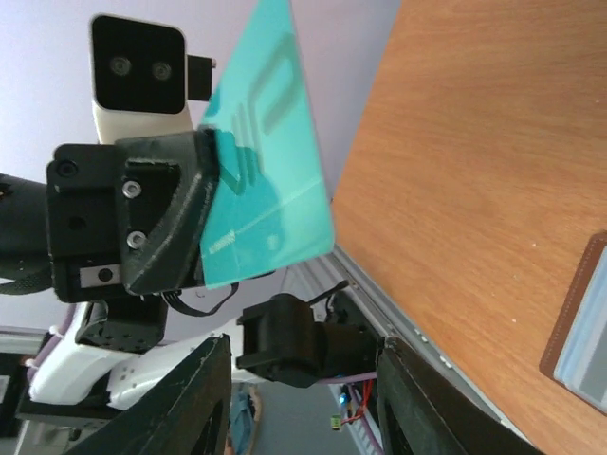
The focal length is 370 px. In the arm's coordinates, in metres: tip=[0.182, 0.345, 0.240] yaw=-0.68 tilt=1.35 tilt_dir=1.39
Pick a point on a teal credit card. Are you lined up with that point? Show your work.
Teal credit card: at (270, 222)
Spot straight below the gripper: right of the image
Error right in the image ~ 0.026 m (as if seen from straight overhead; perspective puts the point's pixel left of the landing spot)
Error up in the image ~ 0.021 m
Image right, in the arm's axes = (cos(yaw), sin(yaw)) = (cos(-0.68), sin(-0.68)) = (0.778, -0.629)
Image up, in the arm's axes = (-sin(yaw), cos(yaw)) = (0.629, 0.778)
Move = error right * image right + error up * image up = 0.026 * (0.778, -0.629) + 0.021 * (0.629, 0.778) = (0.033, 0.000) m
New position = tip + move = (0.182, 0.345) + (0.033, 0.000) = (0.215, 0.345) m
Length of the move = sqrt(0.033**2 + 0.000**2) = 0.033 m
Lined up (within 0.02 m)? 0.033 >= 0.02, so no
